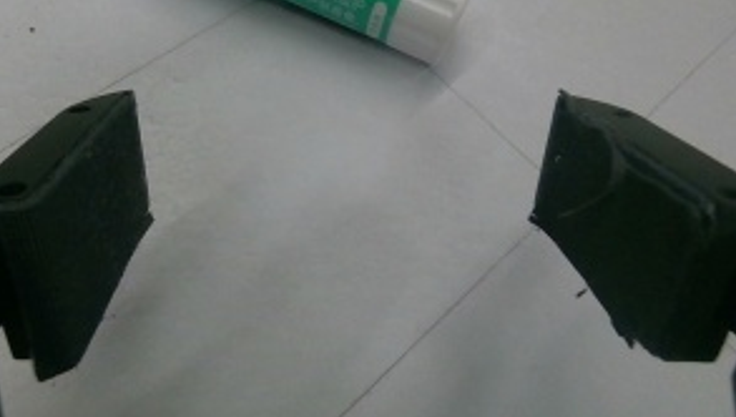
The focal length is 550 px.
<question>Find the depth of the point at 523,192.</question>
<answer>0.136 meters</answer>
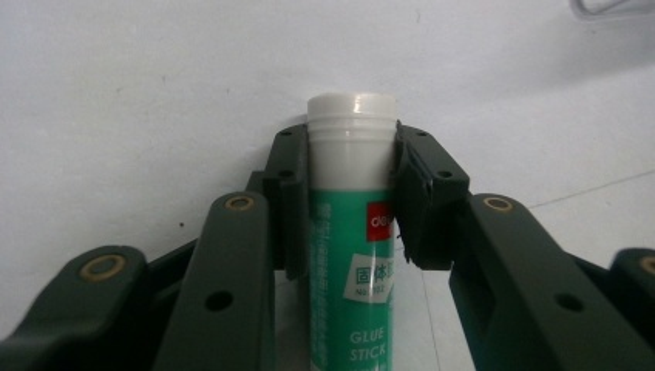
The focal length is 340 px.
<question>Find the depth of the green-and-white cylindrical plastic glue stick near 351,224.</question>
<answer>0.089 meters</answer>
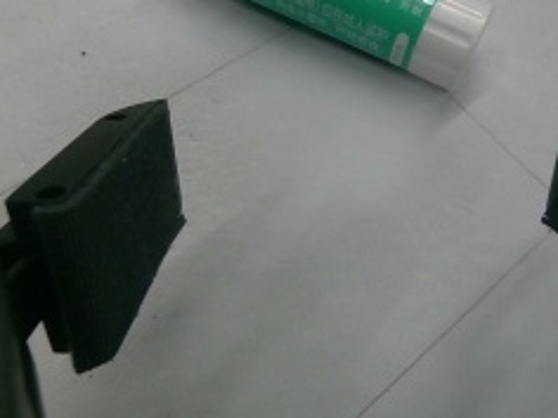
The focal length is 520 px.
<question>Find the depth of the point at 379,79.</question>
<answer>0.144 meters</answer>
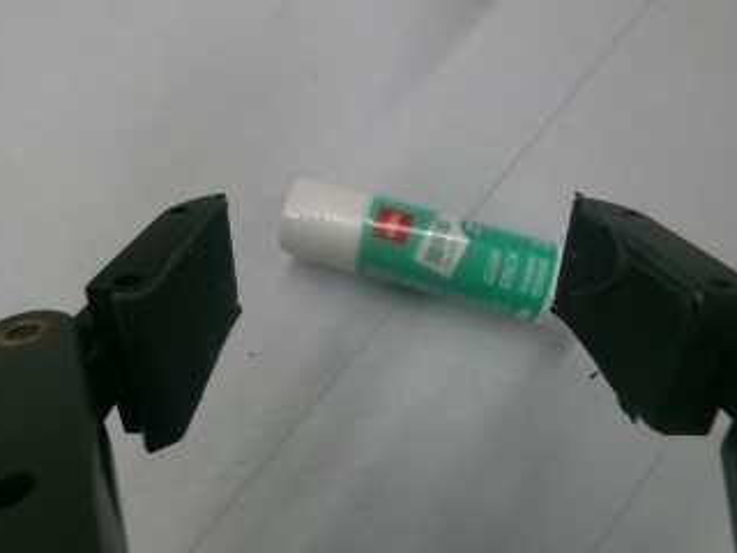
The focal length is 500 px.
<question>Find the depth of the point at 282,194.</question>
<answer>0.178 meters</answer>
